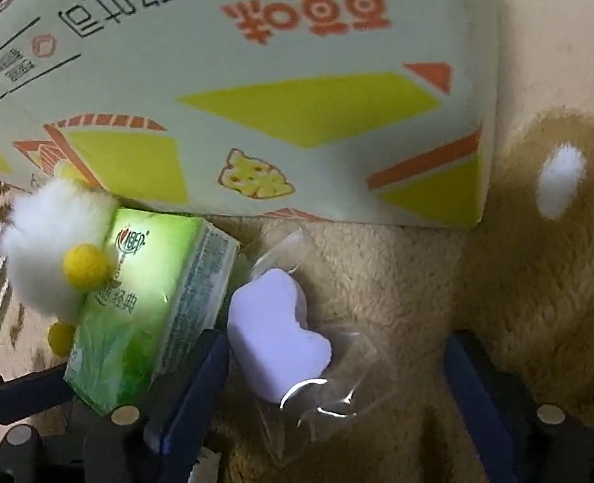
> how far is the surface at x=342, y=397 from the surface at x=167, y=64 in real life
10.2 cm
> Of the surface at x=167, y=64 and the surface at x=350, y=457, which has the smaller depth?
the surface at x=167, y=64
> What's the straight distance from the surface at x=135, y=391 over to the surface at x=440, y=450?
9.2 cm
> Find the real distance, not the image one, between the surface at x=204, y=169 and the surface at x=350, y=457.
9.6 cm
> Camera distance of the surface at x=204, y=169?
11.2 cm
